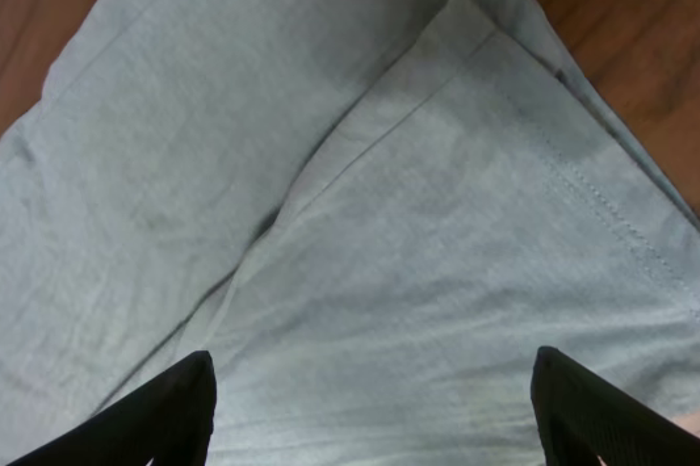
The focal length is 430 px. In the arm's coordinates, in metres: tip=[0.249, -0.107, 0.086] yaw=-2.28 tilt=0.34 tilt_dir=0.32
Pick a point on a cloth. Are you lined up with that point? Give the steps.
Cloth: pixel (477, 238)
Where the gripper would land: (438, 253)
Offset right in the image: about 0.016 m
Offset up in the image: about 0.008 m
Image right, in the arm's axes = (cos(yaw), sin(yaw)) = (cos(-2.28), sin(-2.28)) = (-0.651, -0.759)
Image up, in the arm's axes = (-sin(yaw), cos(yaw)) = (0.759, -0.651)
Move = offset right * image right + offset up * image up = 0.016 * (-0.651, -0.759) + 0.008 * (0.759, -0.651) = (-0.004, -0.017) m
Target = tip + move = (0.249, -0.107) + (-0.004, -0.017) = (0.245, -0.124) m
Distance to move = sqrt((-0.004)^2 + (-0.017)^2) = 0.017 m
Lined up (within 0.02 m)? 0.017 < 0.02, so yes
